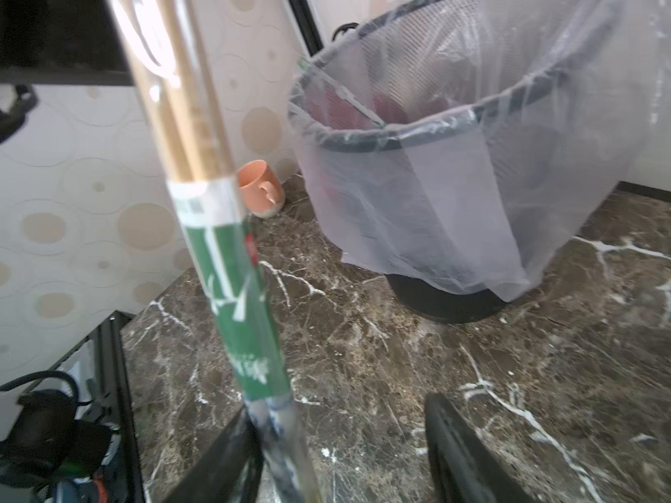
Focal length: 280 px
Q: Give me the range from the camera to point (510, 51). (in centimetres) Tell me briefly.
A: In camera coordinates, point (510, 51) has a depth of 25.7 centimetres.
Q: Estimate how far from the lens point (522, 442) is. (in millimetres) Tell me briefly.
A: The camera sees point (522, 442) at a depth of 262 millimetres.
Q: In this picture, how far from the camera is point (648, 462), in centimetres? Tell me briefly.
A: In camera coordinates, point (648, 462) has a depth of 22.3 centimetres.
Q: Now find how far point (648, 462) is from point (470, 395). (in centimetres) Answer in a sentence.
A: Measured point to point, point (470, 395) and point (648, 462) are 13.7 centimetres apart.
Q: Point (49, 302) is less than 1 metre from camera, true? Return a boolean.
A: True
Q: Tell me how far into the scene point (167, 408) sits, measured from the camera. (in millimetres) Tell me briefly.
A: The camera is separated from point (167, 408) by 449 millimetres.
